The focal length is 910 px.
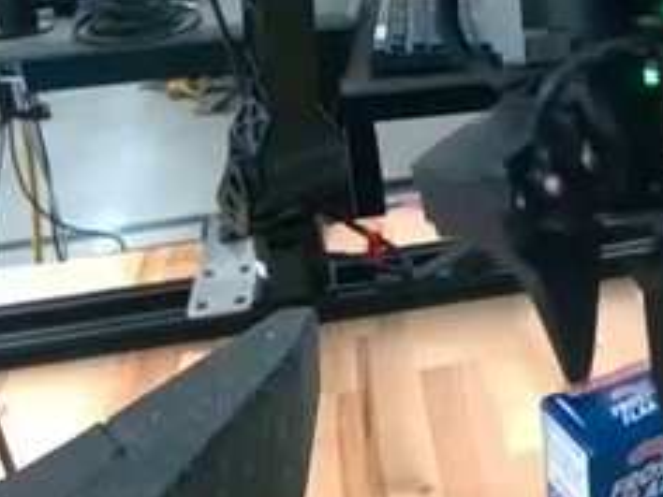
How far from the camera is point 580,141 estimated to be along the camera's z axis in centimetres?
32.4

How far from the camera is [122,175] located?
350.6cm

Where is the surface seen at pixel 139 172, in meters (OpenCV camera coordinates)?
(-0.708, -0.290, 3.513)

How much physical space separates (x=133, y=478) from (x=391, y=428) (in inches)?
21.21

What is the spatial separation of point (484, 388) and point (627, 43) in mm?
340

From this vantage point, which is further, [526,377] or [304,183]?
[304,183]

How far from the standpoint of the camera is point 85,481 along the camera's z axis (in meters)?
0.069

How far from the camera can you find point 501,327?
678mm

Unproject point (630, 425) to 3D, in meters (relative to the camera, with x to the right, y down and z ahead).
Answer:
(0.125, 0.074, 0.372)

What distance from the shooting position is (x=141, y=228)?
120.46 inches

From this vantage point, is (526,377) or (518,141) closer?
(518,141)

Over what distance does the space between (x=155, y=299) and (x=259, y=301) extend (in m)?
0.094

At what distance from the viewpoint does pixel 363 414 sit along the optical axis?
24.12 inches

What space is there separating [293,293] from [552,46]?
423 millimetres

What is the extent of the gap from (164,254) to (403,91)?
347 mm

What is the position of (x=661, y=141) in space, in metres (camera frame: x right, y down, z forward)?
(0.127, -0.041, 0.336)

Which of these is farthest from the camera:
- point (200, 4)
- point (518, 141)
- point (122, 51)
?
point (200, 4)

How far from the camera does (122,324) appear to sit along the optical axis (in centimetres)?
73.9

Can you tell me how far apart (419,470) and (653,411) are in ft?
0.682

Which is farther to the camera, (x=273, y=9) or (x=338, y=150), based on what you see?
(x=338, y=150)

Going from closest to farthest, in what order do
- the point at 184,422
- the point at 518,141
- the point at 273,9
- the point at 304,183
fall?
the point at 184,422 → the point at 518,141 → the point at 273,9 → the point at 304,183

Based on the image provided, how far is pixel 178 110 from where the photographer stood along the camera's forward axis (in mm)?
4115

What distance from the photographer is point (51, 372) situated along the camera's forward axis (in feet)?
2.361
